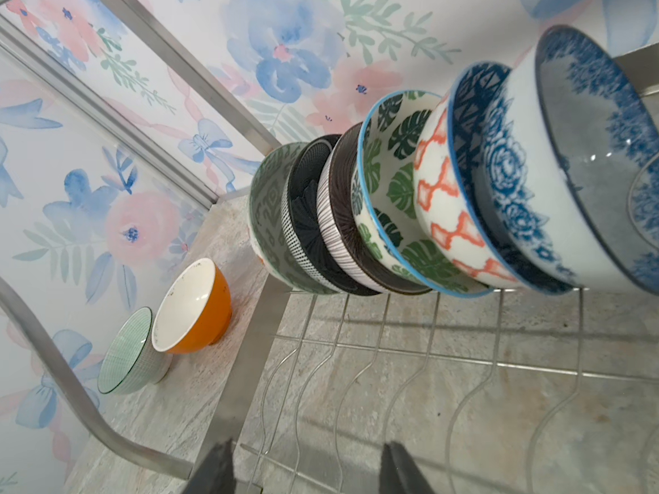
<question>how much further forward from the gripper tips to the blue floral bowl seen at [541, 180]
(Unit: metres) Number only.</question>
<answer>0.07</answer>
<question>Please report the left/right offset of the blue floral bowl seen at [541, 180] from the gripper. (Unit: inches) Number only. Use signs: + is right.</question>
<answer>+4</answer>
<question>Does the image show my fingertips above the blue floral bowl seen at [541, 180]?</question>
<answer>no</answer>
